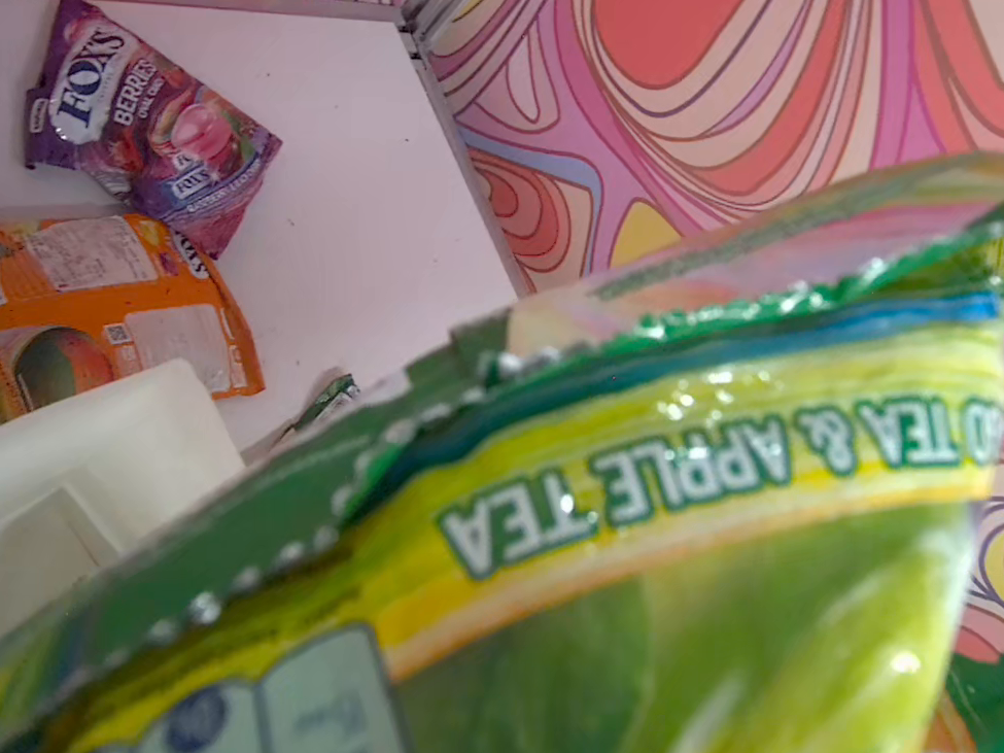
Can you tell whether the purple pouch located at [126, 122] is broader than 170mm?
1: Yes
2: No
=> 2
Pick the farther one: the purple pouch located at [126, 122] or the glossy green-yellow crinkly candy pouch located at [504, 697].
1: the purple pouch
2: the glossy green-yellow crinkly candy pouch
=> 1
